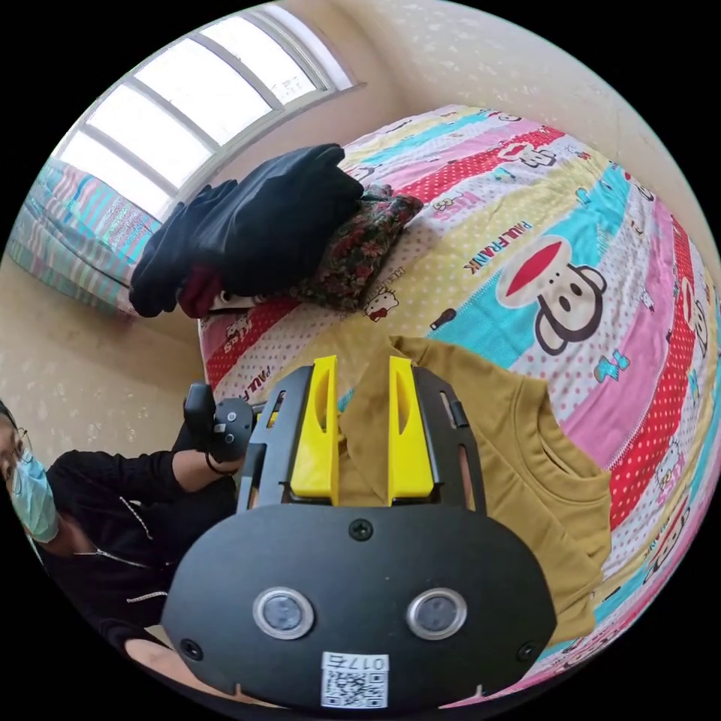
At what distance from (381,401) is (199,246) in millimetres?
488

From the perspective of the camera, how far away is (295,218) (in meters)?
0.276

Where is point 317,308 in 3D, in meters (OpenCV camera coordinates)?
(-0.093, -0.127, 0.431)

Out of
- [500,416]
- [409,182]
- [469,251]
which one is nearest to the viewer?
[500,416]

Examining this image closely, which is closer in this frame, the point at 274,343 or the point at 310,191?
the point at 310,191

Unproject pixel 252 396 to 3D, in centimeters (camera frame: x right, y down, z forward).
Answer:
(-24.1, 6.4, 43.1)

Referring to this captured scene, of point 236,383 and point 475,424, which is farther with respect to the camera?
point 236,383

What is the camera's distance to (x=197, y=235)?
331 millimetres

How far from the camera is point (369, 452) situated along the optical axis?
287 mm

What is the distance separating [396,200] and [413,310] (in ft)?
0.710

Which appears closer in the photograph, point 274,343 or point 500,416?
point 500,416

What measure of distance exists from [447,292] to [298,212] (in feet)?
0.912

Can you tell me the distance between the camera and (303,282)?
38.5 centimetres

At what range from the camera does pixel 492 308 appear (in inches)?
11.34

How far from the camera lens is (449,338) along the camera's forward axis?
309 millimetres

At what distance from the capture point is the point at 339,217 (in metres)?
0.344

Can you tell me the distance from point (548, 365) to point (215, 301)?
0.746 m

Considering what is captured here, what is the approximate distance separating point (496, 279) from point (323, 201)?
32.6 centimetres

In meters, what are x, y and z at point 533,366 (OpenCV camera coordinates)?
(0.257, -0.003, 0.252)

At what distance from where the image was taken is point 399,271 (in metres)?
0.367

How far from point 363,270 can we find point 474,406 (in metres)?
0.276

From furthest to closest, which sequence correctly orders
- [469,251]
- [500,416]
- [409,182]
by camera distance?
[409,182] > [469,251] > [500,416]

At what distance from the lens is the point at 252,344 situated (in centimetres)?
48.1
